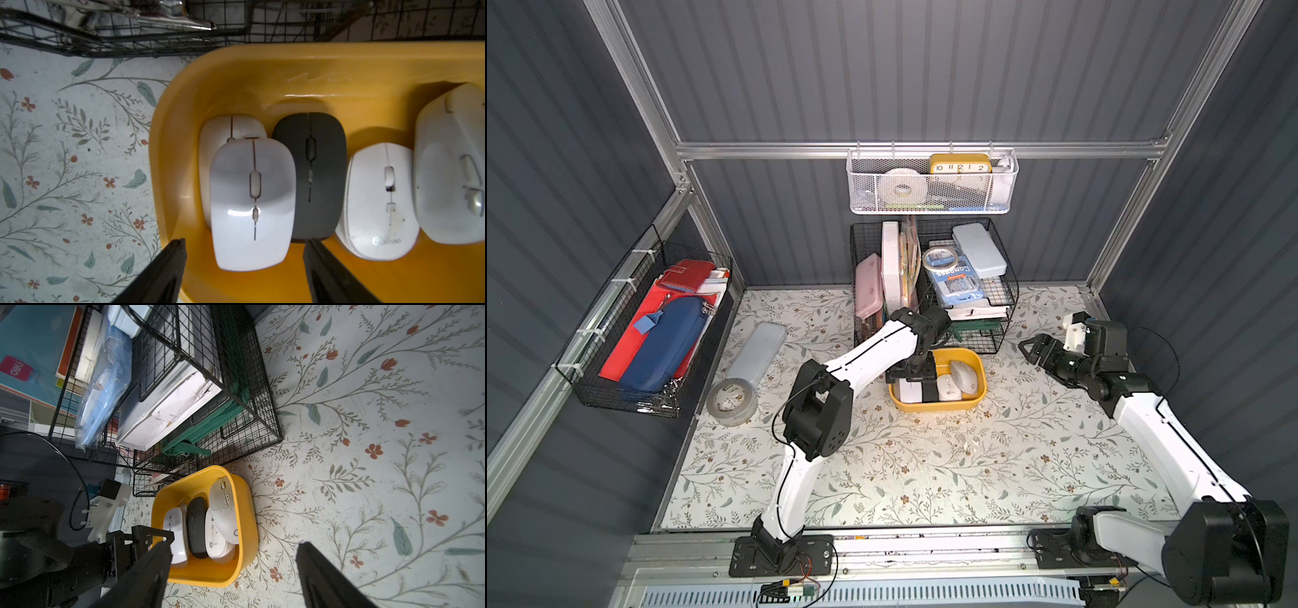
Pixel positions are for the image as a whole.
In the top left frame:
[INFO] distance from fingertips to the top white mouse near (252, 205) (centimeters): 2.2
